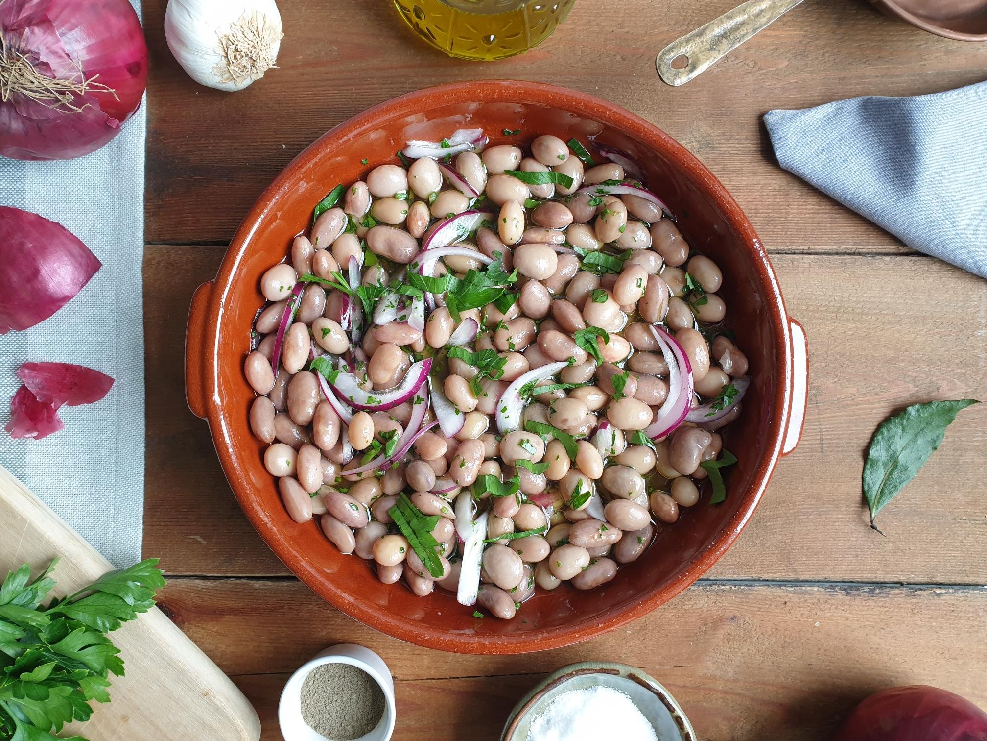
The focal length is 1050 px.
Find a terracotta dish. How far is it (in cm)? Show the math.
Location: (704, 234)
Edges: (191, 318), (803, 412)
Size in the image = sqrt((803 - 191)^2 + (412 - 318)^2) = 619 px
Real size ≈ 26.7 cm
Depth = focal length * real size / size in the image = 1050 * 26.7 / 619 = 45.3 cm
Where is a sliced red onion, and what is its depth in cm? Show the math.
Location: (674, 385)
Edges: (669, 433), (673, 337)
Size in the image = sqrt((673 - 669)^2 + (433 - 337)^2) = 96 px
Real size ≈ 4.4 cm
Depth = focal length * real size / size in the image = 1050 * 4.4 / 96 = 48.1 cm
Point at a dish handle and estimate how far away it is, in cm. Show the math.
Location: (198, 349)
Edges: (194, 413), (202, 284)
Size in the image = sqrt((202 - 194)^2 + (413 - 284)^2) = 129 px
Real size ≈ 5.4 cm
Depth = focal length * real size / size in the image = 1050 * 5.4 / 129 = 44.0 cm
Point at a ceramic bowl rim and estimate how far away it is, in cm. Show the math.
Location: (498, 95)
Edges: (221, 460), (774, 273)
Size in the image = sqrt((774 - 221)^2 + (460 - 273)^2) = 584 px
Real size ≈ 24.6 cm
Depth = focal length * real size / size in the image = 1050 * 24.6 / 584 = 44.2 cm
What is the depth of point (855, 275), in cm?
51.4
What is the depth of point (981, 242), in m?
0.508
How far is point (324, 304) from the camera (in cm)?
48.3
